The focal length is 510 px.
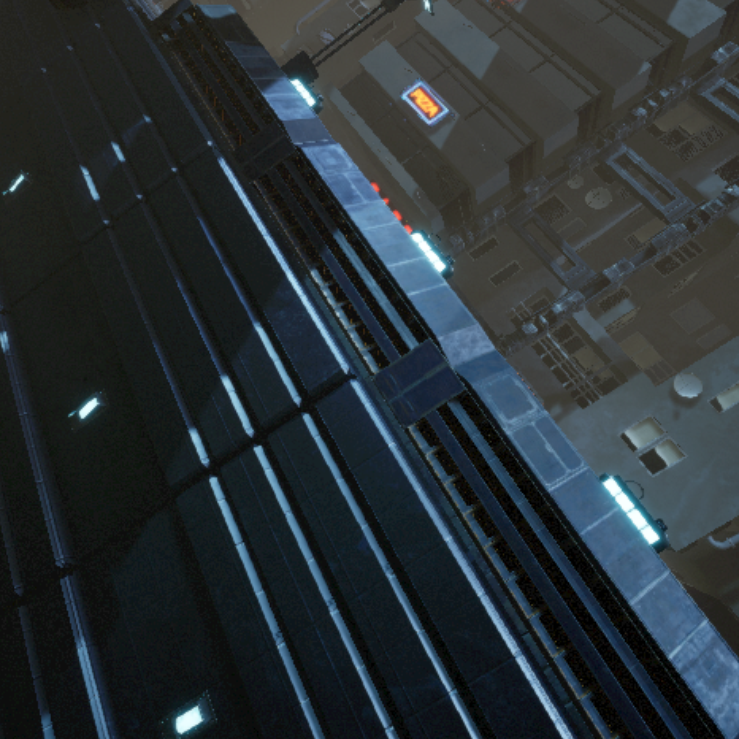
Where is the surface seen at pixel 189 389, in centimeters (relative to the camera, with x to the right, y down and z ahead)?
(-318, 32, 877)

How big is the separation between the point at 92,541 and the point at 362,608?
16.5 ft

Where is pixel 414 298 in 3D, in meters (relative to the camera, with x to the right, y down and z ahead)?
(0.74, -1.23, 8.65)

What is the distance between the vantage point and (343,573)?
7280 millimetres

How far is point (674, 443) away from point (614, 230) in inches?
350

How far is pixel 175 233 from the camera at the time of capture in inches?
385

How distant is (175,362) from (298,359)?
2437mm

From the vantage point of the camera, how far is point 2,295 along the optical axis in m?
11.1

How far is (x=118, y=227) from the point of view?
1028 cm

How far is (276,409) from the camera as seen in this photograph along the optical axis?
8.20 meters

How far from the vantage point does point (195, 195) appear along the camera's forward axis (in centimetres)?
1017

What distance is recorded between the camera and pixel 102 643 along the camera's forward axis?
27.1 ft

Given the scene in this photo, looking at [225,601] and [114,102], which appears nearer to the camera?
[225,601]

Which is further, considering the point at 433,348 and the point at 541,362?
the point at 541,362

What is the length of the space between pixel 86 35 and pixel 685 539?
22980 millimetres

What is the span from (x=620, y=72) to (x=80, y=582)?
887 inches

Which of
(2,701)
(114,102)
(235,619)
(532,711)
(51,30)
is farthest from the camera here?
(51,30)

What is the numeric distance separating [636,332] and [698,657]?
1926 cm

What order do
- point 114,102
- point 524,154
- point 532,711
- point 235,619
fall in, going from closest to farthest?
point 532,711 < point 235,619 < point 114,102 < point 524,154

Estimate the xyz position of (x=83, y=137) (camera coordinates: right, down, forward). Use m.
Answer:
(-6.76, -5.49, 11.36)

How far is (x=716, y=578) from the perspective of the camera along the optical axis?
17.9m

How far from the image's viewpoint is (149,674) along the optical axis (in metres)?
7.91

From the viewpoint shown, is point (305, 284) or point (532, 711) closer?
point (532, 711)
